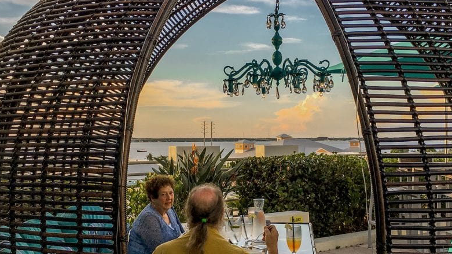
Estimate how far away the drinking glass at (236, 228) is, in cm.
321.7
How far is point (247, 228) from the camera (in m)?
3.21
